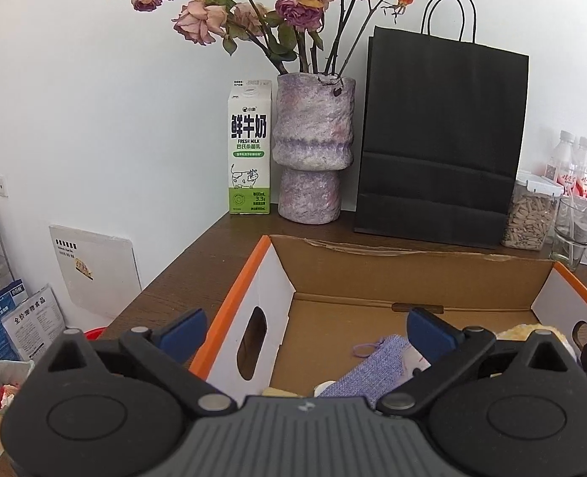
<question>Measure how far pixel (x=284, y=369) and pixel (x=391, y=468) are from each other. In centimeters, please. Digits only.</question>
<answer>21</answer>
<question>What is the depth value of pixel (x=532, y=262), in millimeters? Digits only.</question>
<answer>271</answer>
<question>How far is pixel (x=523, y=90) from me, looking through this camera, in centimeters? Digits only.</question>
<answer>34</answer>
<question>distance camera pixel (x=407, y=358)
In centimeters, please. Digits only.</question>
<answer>19</answer>
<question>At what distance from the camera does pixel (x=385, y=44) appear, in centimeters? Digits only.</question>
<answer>39</answer>
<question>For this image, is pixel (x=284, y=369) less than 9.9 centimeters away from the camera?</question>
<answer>no</answer>
